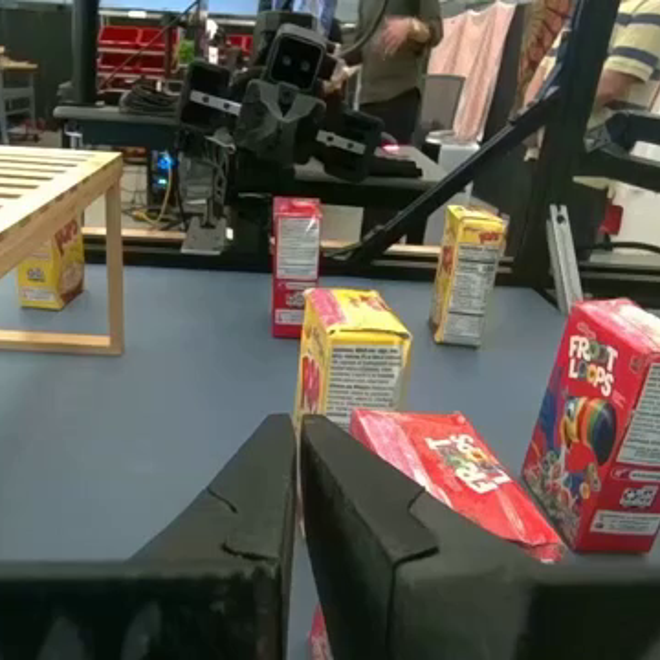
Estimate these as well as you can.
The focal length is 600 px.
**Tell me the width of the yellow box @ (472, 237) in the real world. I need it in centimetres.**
about 5.5 cm

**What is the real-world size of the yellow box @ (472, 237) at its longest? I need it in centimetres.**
about 12.6 cm

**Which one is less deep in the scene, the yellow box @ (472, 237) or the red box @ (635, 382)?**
the red box

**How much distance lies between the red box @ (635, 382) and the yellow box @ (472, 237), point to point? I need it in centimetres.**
about 27.0 cm

